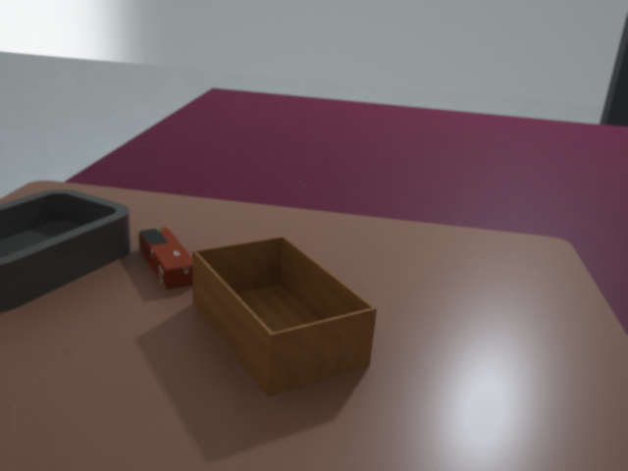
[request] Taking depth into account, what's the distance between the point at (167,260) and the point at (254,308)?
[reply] 63 millimeters
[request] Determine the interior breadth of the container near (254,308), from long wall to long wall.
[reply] 53 millimeters
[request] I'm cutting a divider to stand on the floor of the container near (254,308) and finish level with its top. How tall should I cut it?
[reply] 31 millimeters
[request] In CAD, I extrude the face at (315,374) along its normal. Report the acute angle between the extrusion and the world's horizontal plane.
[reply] 0 deg
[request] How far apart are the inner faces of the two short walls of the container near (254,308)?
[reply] 90 millimeters
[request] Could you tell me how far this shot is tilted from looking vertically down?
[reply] 67 deg
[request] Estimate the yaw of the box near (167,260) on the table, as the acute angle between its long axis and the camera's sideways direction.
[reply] 61 deg
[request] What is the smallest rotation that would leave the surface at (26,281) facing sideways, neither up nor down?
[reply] 0 deg
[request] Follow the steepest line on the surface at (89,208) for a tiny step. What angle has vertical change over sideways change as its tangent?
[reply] 90 deg
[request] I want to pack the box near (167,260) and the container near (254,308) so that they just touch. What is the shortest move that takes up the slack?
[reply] 20 millimeters
